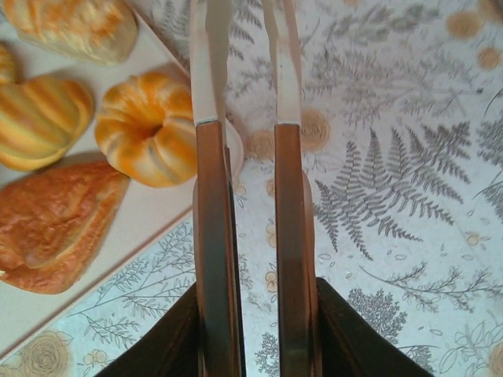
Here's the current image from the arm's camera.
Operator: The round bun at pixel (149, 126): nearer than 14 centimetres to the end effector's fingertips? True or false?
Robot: false
